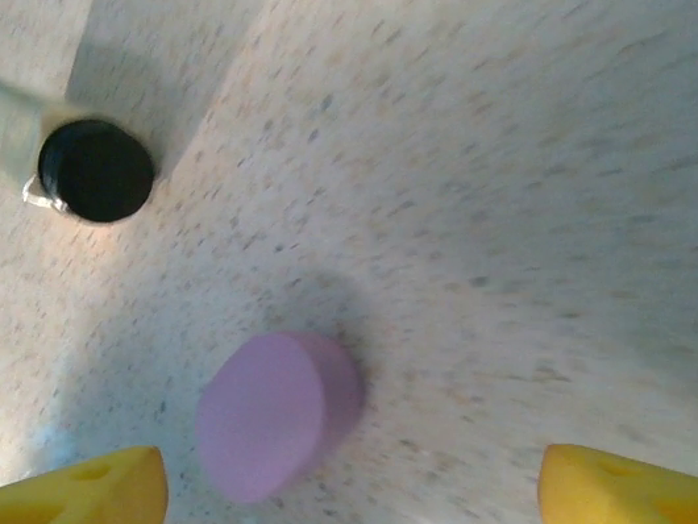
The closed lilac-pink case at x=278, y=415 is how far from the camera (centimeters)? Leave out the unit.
14.6

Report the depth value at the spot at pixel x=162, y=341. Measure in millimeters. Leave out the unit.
219

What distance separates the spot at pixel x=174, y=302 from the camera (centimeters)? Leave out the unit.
21.5

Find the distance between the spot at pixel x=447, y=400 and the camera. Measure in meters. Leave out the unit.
0.143

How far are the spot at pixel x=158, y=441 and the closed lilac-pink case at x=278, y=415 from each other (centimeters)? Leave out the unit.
9.9

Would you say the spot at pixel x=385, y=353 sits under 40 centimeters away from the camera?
Yes

